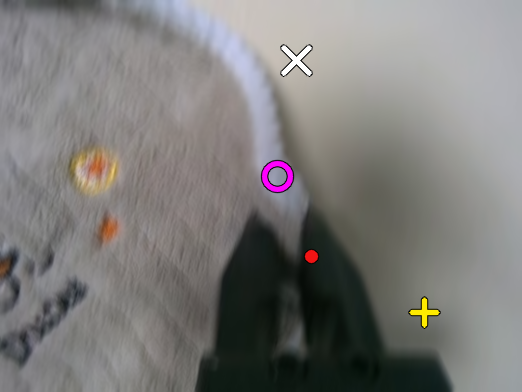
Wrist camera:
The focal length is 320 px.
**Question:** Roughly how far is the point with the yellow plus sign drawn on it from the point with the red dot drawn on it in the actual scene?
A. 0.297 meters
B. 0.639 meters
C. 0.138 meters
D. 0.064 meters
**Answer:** D

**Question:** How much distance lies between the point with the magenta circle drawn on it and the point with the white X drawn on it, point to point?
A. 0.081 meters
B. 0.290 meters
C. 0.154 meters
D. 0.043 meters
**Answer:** D

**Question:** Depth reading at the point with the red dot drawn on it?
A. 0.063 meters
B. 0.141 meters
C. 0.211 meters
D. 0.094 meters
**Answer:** D

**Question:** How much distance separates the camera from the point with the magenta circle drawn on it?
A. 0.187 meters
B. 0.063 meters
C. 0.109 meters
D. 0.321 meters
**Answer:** C

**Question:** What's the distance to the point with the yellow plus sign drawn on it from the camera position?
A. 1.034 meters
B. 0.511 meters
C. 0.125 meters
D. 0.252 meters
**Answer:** C

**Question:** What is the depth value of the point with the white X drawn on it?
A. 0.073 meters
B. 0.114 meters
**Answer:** B

